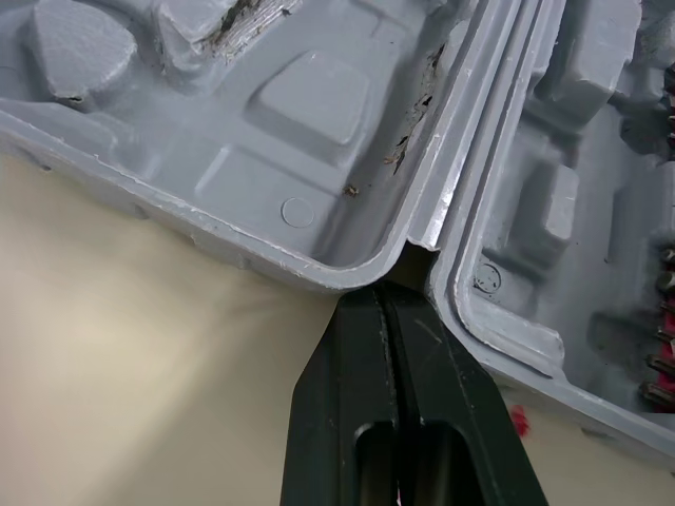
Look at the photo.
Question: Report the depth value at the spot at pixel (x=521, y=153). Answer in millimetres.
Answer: 127

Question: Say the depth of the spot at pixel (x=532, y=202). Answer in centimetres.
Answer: 11.4

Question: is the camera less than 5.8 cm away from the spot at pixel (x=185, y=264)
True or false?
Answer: false

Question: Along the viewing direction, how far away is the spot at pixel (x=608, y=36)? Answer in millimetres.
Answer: 136

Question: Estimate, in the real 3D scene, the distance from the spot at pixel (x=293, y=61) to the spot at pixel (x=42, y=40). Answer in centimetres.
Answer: 5.7

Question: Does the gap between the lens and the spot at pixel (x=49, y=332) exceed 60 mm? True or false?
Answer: true

